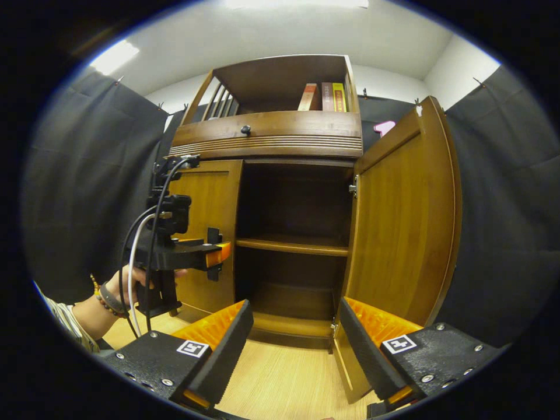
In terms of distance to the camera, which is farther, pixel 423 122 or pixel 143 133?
pixel 143 133

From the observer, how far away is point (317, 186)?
761 mm

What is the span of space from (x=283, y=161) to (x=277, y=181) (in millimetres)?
341

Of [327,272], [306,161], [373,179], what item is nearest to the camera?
[373,179]

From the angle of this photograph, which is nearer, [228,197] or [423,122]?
[423,122]

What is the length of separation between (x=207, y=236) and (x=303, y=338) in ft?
1.634

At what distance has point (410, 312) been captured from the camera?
12.6 cm

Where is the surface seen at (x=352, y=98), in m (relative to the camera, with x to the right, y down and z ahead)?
(0.215, -0.389, 0.444)

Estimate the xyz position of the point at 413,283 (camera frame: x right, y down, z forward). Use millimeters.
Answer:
(135, 84, 141)

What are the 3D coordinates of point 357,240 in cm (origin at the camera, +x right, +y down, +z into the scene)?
(16.2, 7.2, 36.2)

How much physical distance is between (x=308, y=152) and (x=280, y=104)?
2.280 feet

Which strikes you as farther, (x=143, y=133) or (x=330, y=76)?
(x=143, y=133)

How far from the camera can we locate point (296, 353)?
41.3 cm

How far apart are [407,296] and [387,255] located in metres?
0.082

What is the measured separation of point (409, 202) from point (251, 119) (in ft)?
1.547

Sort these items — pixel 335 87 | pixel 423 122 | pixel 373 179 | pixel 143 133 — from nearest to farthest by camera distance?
pixel 423 122 < pixel 373 179 < pixel 335 87 < pixel 143 133

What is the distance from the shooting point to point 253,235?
578mm

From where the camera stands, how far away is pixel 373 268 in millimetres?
258

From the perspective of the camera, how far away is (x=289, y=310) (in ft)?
1.884

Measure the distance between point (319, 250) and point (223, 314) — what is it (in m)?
0.322

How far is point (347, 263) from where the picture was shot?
0.395 m

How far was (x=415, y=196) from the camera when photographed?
6.44 inches

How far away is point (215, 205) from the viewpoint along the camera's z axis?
0.468 m
